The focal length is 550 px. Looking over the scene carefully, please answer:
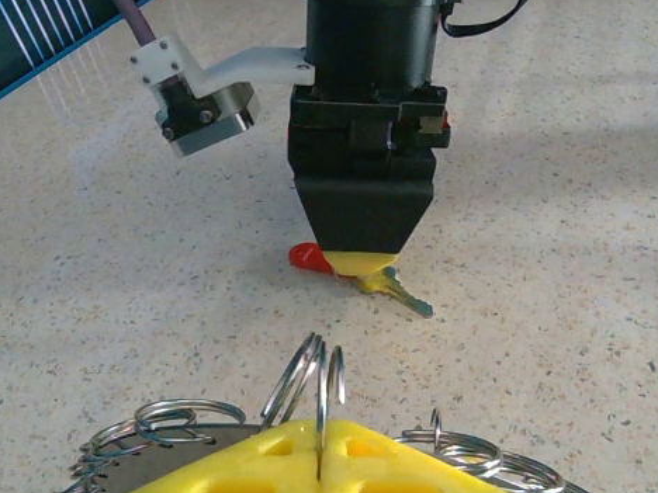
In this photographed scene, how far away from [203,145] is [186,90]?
25 mm

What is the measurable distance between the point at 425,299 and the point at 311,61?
0.138m

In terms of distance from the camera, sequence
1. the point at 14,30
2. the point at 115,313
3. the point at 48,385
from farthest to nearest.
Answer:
1. the point at 14,30
2. the point at 115,313
3. the point at 48,385

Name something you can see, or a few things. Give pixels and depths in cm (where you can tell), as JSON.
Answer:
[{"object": "keyring", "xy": [315, 379]}, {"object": "key blade", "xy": [407, 298], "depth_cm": 29.3}]

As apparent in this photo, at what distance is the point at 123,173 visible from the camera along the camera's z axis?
1.400 ft

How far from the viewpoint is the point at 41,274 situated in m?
0.350

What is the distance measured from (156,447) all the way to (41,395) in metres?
0.193

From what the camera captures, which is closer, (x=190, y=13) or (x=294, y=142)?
(x=294, y=142)

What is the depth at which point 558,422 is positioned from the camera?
0.236 m

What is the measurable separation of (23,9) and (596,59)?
2.009 feet

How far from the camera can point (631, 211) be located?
324 mm

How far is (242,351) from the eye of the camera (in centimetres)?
28.4

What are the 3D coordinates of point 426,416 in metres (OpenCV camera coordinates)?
(0.044, 0.076, 0.246)

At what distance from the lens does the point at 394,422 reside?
24.6 centimetres

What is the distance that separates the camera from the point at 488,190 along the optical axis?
35.5 cm

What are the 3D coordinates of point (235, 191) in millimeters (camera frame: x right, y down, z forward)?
(-67, -39, 390)

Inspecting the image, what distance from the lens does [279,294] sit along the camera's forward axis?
31.2 centimetres

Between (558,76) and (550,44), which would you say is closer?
(558,76)
